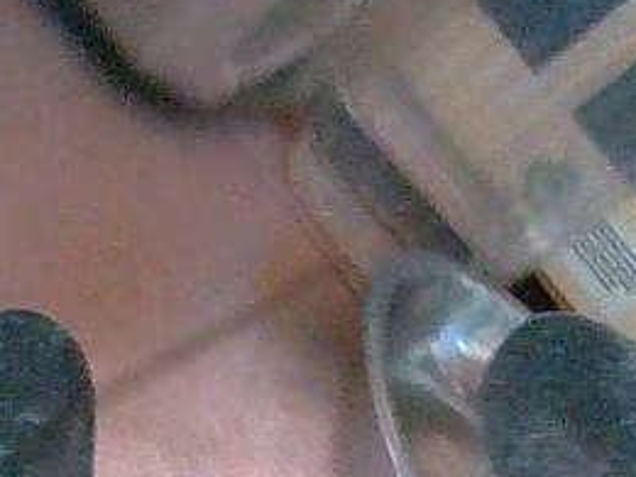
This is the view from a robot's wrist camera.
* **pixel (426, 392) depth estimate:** 0.249m
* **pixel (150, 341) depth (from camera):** 0.193m
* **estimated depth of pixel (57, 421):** 0.078m
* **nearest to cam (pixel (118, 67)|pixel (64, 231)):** pixel (64, 231)
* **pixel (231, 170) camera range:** 0.266m
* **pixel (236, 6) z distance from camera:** 0.236m
